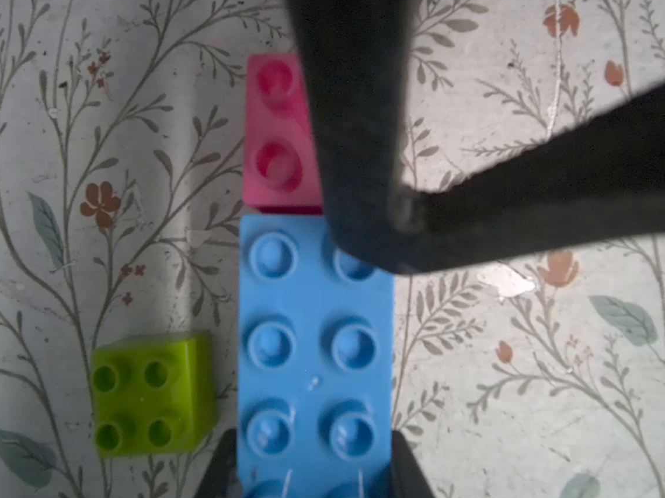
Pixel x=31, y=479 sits 14.7 cm from the camera.
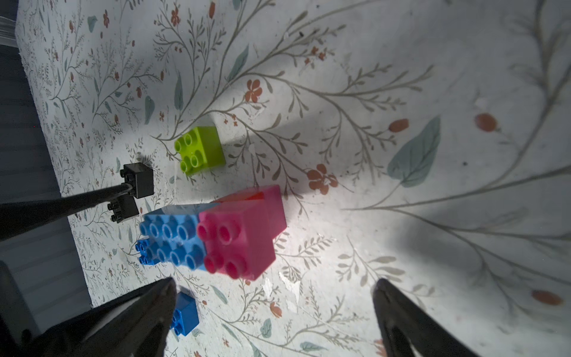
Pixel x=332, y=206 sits 12.6 cm from the camera.
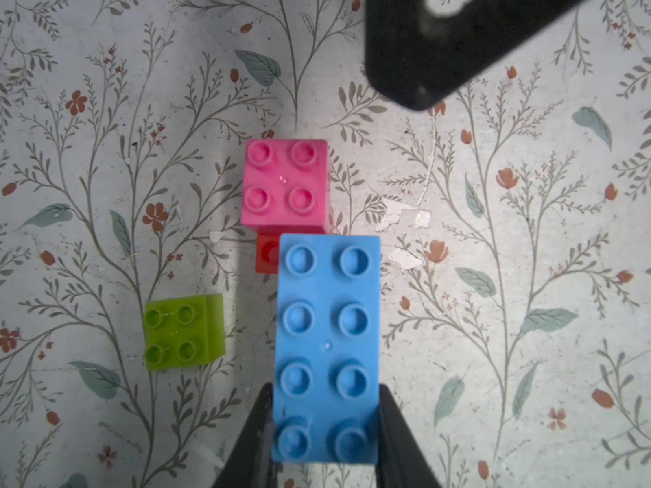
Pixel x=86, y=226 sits 17.2 cm from the camera.
